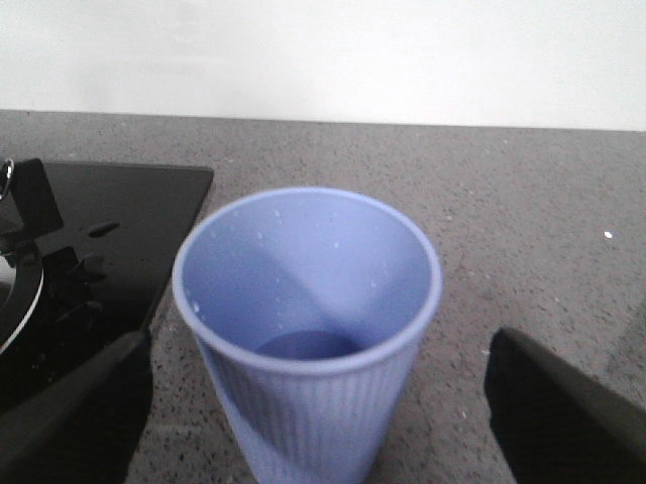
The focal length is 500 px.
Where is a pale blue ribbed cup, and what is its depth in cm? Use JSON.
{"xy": [308, 334], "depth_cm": 21.7}
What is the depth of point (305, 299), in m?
0.212
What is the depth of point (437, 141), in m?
0.446
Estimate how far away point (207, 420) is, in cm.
23.0
